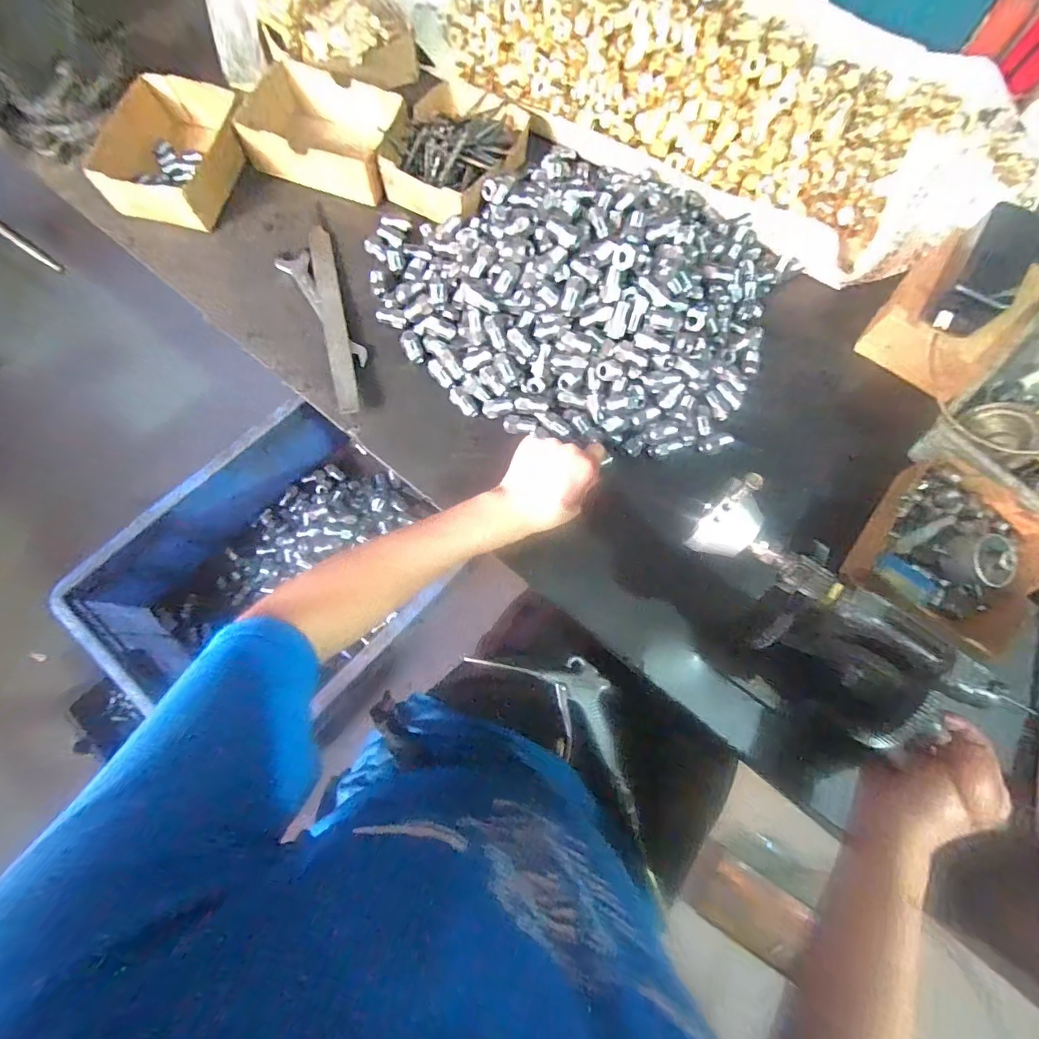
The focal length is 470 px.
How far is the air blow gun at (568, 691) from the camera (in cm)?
54.1
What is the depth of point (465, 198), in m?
0.560
